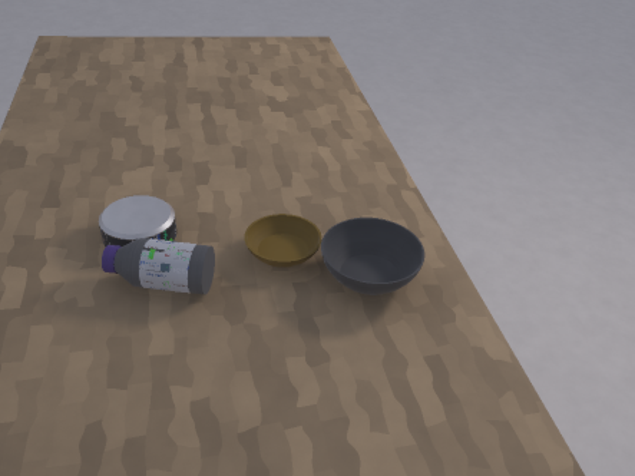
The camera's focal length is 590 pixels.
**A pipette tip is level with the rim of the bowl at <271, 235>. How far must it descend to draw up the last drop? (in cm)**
2.0

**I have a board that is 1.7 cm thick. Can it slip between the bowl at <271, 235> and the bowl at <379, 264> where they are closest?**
no

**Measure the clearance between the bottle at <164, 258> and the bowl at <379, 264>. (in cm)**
11.9

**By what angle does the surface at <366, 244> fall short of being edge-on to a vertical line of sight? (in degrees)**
41

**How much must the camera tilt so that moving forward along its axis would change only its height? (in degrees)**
52

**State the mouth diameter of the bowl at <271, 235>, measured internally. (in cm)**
8.6

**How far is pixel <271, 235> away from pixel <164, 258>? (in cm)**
15.3

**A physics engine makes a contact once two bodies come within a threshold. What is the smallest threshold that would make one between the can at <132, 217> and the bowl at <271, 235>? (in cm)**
8.5

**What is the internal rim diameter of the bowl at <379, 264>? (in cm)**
11.5

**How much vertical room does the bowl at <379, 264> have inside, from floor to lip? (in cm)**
3.8

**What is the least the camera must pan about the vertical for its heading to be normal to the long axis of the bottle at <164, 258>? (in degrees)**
7

